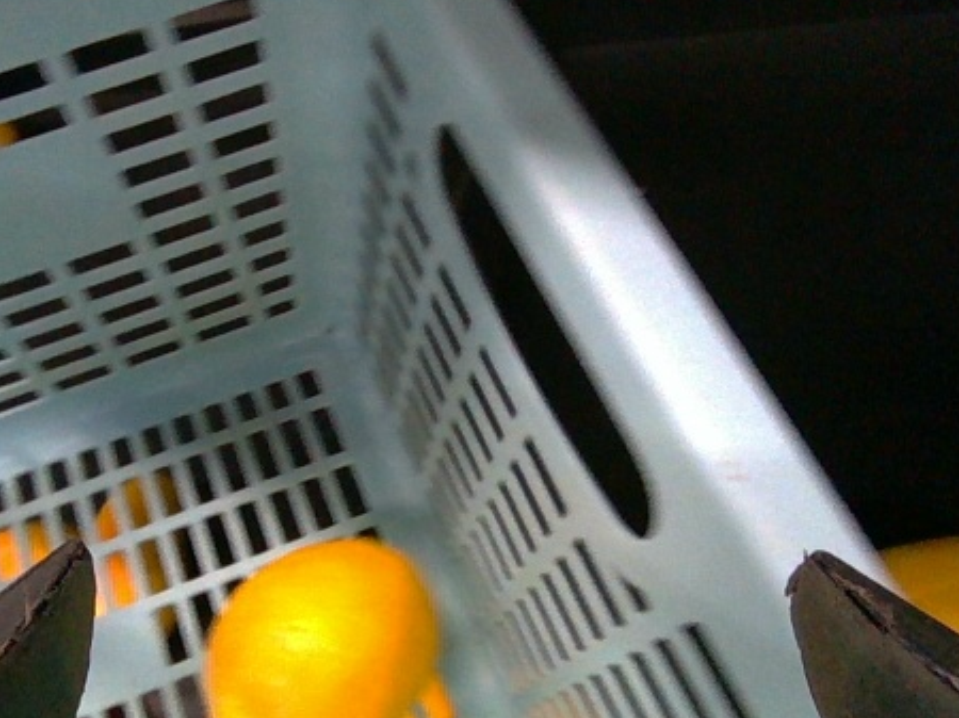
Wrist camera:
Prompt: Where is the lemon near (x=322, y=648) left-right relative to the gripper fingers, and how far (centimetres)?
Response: 2.4 centimetres left.

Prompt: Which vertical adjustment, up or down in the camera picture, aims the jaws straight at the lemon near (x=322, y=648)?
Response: Down.

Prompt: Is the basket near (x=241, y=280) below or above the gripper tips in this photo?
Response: Above.

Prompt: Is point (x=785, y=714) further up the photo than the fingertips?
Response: No.

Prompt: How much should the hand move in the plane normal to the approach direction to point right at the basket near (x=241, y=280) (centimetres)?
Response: 5.7 centimetres left and 5.3 centimetres down.

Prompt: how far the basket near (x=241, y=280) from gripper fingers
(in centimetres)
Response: About 22.9 centimetres.

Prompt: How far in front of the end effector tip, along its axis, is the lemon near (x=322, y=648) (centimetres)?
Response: About 11.0 centimetres.

